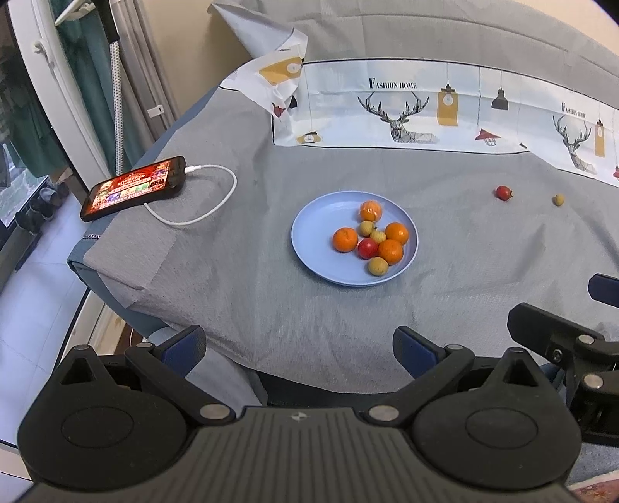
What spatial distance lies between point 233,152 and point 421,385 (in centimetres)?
43.1

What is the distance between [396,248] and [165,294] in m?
0.30

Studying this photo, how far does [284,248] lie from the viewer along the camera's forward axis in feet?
1.47

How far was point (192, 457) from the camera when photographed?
43 mm

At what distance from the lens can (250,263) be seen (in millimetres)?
419

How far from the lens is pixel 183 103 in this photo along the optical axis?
0.92 meters

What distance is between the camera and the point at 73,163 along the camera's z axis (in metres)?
0.75

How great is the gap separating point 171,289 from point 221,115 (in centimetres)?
34.3

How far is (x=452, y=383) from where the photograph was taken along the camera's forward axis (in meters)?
0.07

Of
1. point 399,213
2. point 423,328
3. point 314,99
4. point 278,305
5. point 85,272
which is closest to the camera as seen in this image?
point 85,272

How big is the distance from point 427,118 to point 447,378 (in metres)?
0.77

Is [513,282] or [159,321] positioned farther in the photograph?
[513,282]

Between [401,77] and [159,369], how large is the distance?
2.529 ft

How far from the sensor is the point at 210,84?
0.85m

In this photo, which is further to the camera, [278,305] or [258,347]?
[278,305]

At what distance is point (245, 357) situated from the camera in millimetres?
330

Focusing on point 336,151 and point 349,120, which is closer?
point 336,151

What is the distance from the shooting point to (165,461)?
0.133ft

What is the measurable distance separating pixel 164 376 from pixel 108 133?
98.3 cm

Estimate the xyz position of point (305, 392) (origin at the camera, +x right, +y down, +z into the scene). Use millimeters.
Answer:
(5, 165, 329)

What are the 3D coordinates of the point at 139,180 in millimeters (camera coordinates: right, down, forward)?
(-213, -102, 326)

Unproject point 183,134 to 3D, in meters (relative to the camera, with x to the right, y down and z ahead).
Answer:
(-0.189, -0.199, 0.402)

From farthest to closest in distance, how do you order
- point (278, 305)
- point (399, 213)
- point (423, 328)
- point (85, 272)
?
point (399, 213) > point (278, 305) > point (423, 328) > point (85, 272)
